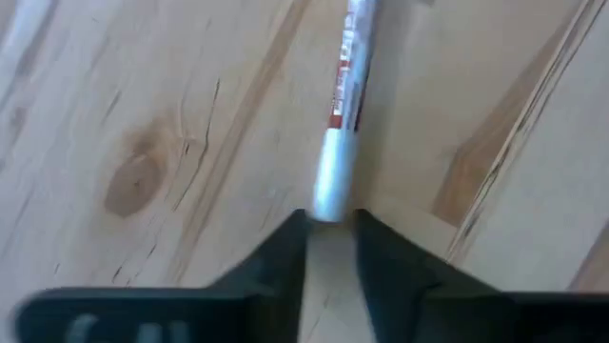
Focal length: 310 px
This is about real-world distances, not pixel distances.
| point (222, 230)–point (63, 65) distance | 60 millimetres. |
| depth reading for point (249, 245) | 76 millimetres. |
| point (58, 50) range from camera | 78 millimetres. |
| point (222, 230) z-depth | 77 millimetres. |
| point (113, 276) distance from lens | 81 millimetres. |
